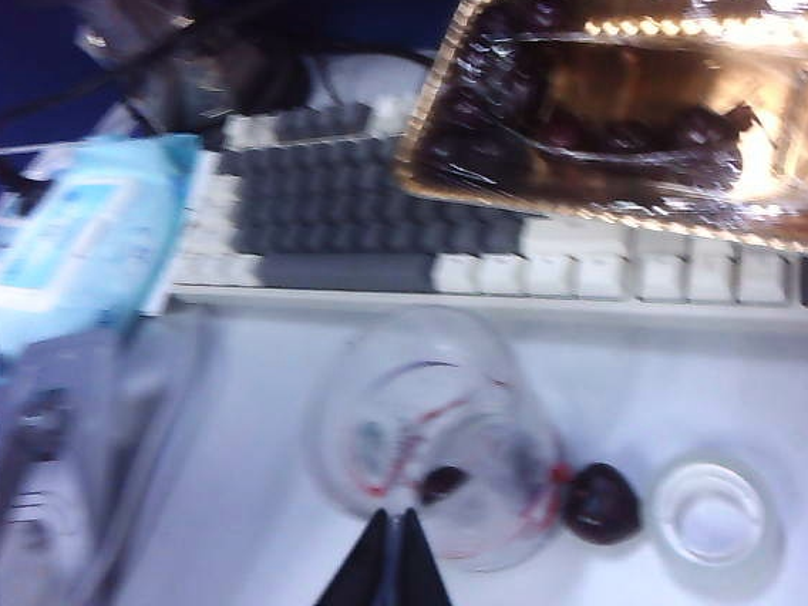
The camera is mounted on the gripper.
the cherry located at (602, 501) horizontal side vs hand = Right.
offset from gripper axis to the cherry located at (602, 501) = 6 centimetres right; 13 centimetres down.
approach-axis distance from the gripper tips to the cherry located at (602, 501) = 10 centimetres.
